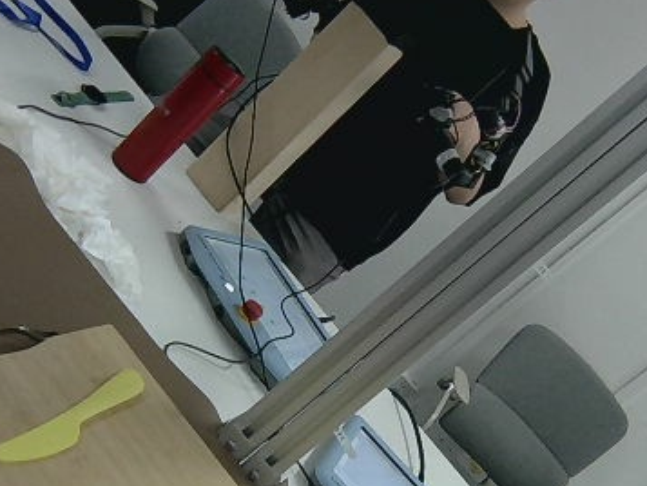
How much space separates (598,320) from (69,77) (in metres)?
1.747

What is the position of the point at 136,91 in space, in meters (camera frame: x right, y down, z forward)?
(-0.329, -0.267, 1.531)

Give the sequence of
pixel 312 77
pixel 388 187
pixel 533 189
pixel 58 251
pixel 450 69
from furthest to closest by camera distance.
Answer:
pixel 388 187
pixel 312 77
pixel 450 69
pixel 58 251
pixel 533 189

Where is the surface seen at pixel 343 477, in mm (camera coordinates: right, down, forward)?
(25, 294, 1036)

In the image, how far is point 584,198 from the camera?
631 mm

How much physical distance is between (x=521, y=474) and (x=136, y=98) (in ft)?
4.863

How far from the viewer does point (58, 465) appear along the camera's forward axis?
55.8 cm

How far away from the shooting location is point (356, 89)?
1366mm

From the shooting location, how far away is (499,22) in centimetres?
124.6

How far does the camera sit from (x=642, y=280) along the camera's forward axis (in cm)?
243.8

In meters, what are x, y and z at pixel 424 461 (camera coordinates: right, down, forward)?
(0.157, 0.340, 1.279)

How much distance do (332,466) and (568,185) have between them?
1.781 ft

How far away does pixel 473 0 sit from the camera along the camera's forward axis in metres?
1.257

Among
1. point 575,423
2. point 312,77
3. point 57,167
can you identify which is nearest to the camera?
point 57,167

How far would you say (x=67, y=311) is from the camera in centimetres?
71.7

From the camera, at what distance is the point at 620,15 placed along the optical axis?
240.7 centimetres

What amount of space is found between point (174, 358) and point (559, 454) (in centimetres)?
168.8

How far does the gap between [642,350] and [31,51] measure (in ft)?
6.260

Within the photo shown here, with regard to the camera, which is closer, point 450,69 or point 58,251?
point 58,251

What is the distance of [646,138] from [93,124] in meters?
0.900

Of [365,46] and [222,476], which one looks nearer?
[222,476]

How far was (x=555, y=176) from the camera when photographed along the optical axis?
63.6 centimetres

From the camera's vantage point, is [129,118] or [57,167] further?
[129,118]
